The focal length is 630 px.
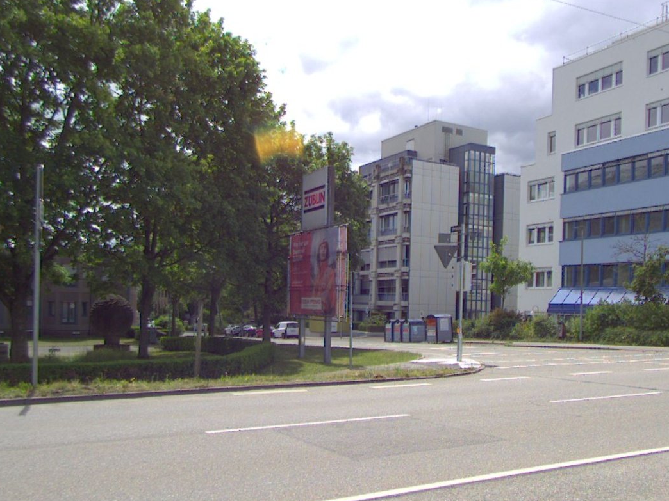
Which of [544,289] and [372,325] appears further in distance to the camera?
[372,325]

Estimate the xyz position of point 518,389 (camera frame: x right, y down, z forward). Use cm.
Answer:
(341, 248, 1158)

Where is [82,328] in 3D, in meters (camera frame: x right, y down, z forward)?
(-19.49, 5.80, 48.29)

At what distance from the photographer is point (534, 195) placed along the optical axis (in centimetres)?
5524

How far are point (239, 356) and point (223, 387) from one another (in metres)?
7.04

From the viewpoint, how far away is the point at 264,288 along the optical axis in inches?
1209

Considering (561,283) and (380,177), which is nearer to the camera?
(561,283)

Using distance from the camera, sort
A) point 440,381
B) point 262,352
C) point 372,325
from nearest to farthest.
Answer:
point 440,381, point 262,352, point 372,325

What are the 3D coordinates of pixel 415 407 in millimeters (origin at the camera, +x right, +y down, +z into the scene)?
(1200, 2236, 9230)

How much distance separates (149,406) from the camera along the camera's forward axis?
898cm

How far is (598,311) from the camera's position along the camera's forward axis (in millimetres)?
36263

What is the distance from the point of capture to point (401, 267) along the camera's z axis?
67.7 m

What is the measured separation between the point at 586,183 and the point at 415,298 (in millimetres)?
23649

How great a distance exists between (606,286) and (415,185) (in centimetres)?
2630

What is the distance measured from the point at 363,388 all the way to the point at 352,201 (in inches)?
885

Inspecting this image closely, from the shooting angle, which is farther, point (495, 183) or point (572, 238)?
point (495, 183)

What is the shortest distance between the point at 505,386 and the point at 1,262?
16.6 meters

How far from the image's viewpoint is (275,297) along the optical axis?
1321 inches

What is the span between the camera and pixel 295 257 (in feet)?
80.2

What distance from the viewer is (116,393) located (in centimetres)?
1044

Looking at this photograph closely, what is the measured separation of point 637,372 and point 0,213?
16264 mm

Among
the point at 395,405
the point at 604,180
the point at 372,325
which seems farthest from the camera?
the point at 372,325

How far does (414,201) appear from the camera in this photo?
68.3 m
